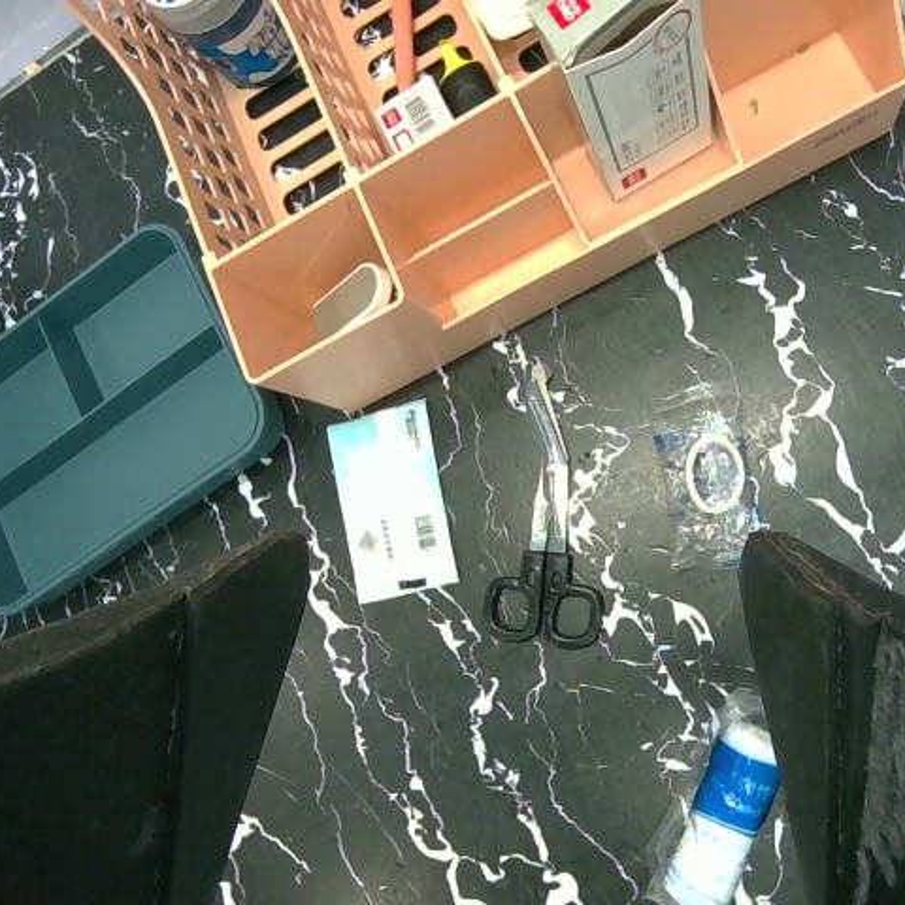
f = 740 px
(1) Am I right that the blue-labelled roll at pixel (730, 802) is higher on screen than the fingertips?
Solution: no
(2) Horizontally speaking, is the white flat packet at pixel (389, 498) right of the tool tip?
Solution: no
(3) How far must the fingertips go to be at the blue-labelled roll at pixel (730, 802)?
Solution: 23.4 cm
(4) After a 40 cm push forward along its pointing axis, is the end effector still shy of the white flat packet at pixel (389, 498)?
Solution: no
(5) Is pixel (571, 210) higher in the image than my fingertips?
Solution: yes
